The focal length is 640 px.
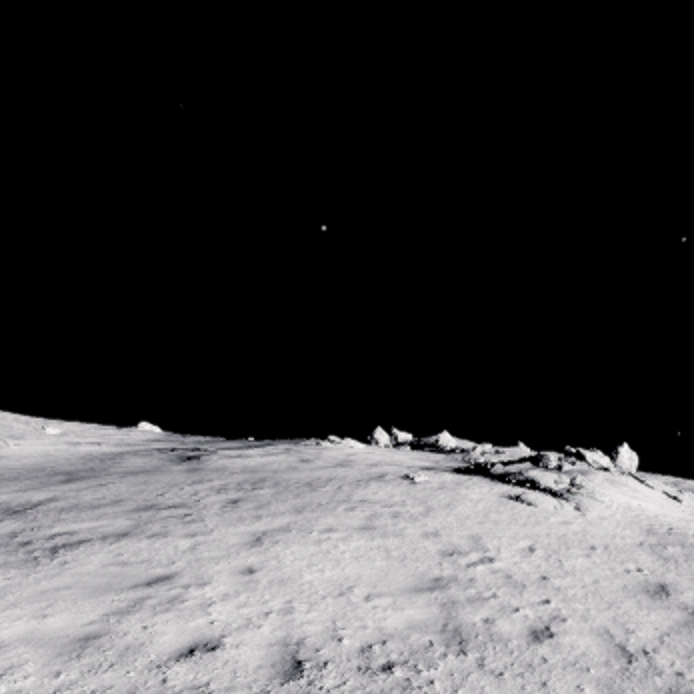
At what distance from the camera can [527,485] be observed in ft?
55.2

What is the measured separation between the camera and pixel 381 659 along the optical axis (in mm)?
6998

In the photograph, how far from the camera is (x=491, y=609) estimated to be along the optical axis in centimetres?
870

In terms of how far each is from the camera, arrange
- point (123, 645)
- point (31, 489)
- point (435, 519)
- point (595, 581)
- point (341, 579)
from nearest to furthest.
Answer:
1. point (123, 645)
2. point (341, 579)
3. point (595, 581)
4. point (435, 519)
5. point (31, 489)

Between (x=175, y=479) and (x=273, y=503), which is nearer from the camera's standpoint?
(x=273, y=503)

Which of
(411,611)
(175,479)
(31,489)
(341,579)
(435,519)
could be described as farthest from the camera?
(175,479)

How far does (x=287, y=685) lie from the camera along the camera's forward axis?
6.34 m

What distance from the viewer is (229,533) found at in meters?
11.3

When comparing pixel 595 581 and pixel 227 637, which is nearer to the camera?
pixel 227 637

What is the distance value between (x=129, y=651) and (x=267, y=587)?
226 centimetres

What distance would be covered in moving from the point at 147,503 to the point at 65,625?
5770mm

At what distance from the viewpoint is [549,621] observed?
27.5ft

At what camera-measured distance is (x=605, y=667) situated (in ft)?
23.2

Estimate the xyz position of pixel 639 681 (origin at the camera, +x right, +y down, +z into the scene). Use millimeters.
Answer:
(3289, 3804, 6707)

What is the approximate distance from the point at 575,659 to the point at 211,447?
17.1 meters

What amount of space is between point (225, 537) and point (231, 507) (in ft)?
6.77

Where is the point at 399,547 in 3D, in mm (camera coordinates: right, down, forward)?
(986, 3595, 11172)

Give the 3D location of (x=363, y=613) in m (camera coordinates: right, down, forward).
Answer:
(0.26, 3.47, 8.23)

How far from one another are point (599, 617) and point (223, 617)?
5.16m

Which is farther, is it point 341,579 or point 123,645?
point 341,579

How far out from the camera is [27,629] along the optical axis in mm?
7284

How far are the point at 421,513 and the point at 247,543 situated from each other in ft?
13.7

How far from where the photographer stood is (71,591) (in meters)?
8.40
